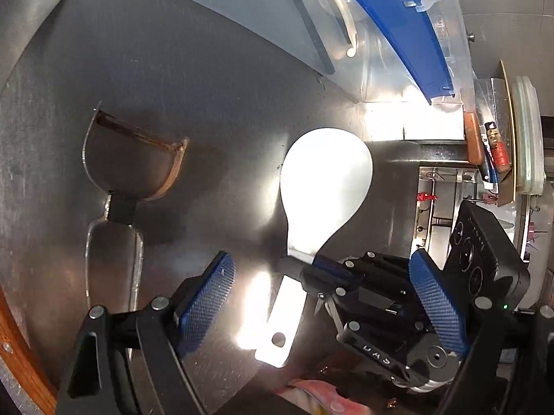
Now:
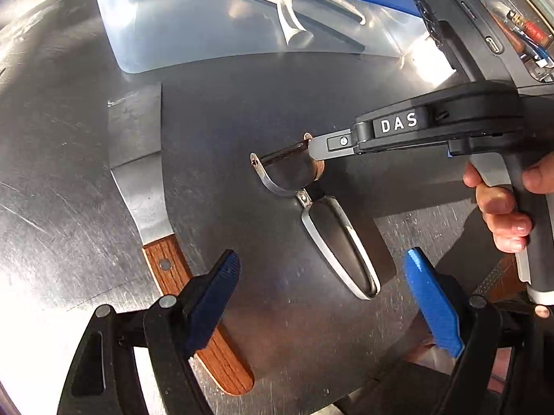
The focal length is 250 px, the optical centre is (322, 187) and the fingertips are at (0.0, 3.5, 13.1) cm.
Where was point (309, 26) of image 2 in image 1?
[296, 14]
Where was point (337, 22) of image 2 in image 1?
[326, 28]
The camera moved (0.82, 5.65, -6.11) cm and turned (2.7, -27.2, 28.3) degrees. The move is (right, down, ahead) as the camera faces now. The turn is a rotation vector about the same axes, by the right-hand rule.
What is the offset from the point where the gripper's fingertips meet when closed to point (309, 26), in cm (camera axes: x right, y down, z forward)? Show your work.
In image 1: (296, 14)
Lens distortion: too large to triangulate
Estimated depth ≈ 22.4 cm
Right of the camera ≈ -1.4 cm
Down from the camera ≈ -17.0 cm
From the fingertips = (right, down, depth) - fingertips = (-1.4, -17.0, 22.4) - (0.0, 3.5, 13.1) = (-1.4, -20.5, 9.3) cm
Is that point where the fingertips would close? no
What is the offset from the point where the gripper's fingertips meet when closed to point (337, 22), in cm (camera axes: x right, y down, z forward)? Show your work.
In image 1: (326, 28)
Lens distortion: too large to triangulate
Estimated depth ≈ 22.7 cm
Right of the camera ≈ 1.7 cm
Down from the camera ≈ -17.8 cm
From the fingertips = (right, down, depth) - fingertips = (1.7, -17.8, 22.7) - (0.0, 3.5, 13.1) = (1.7, -21.3, 9.6) cm
Is that point where the fingertips would close? no
